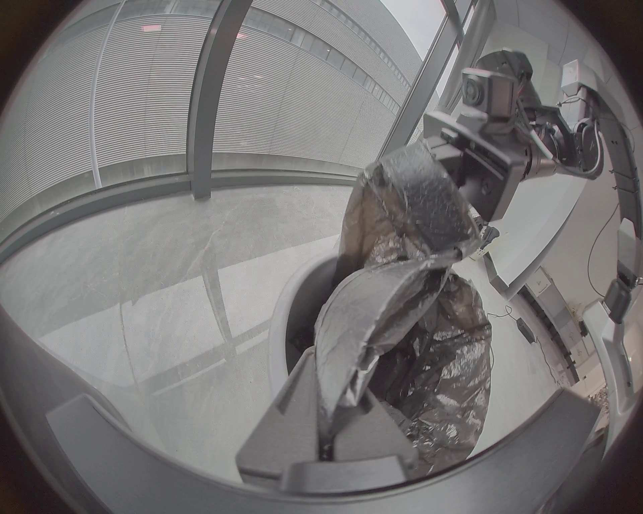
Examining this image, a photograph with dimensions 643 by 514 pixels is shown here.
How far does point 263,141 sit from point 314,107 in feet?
1.08

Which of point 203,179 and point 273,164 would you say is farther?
point 273,164

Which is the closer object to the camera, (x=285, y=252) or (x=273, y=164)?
(x=285, y=252)

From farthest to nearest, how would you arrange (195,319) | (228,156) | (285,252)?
(228,156)
(285,252)
(195,319)

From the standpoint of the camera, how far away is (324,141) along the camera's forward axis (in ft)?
3.04

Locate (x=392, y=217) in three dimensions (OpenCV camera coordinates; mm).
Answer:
(47, -27, 107)

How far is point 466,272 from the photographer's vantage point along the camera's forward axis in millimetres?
908

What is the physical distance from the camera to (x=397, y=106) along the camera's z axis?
103.3cm

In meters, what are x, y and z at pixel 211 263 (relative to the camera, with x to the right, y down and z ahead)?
(-0.272, 0.015, 0.390)

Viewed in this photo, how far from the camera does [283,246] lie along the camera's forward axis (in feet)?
1.73

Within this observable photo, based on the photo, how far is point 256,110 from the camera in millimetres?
571

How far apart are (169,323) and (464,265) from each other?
146.6 centimetres

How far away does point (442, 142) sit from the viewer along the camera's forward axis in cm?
10.1

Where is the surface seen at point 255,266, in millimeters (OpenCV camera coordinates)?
(-170, 22, 436)

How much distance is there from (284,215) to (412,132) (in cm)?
135.3

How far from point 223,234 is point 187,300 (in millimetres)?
232

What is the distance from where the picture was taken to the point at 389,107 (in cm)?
100.6

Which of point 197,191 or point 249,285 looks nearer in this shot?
point 249,285

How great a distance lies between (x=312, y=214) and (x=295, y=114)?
0.52 metres

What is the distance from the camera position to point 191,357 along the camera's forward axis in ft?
0.77

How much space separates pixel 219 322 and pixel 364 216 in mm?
334

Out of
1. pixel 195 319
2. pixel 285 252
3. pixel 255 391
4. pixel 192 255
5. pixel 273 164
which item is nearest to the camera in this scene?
pixel 255 391

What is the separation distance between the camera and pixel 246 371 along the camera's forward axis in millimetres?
258
